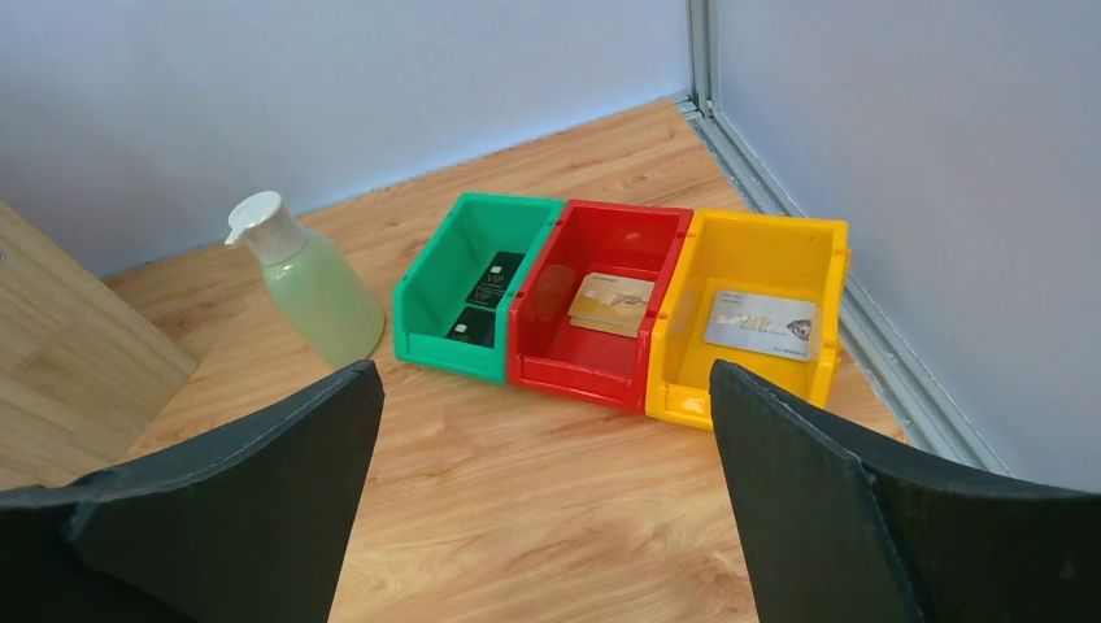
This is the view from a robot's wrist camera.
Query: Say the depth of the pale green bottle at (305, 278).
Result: 0.488 m
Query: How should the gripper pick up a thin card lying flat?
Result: Gently, by its edges
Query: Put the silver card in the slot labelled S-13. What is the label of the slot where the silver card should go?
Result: S-13
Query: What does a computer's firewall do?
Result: Filters network traffic
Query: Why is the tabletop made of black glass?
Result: The tabletop isn't black glass; it has a light wood-grain look.
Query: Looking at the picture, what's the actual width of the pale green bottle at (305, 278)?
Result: 0.076 m
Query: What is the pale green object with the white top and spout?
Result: A bottle or jug
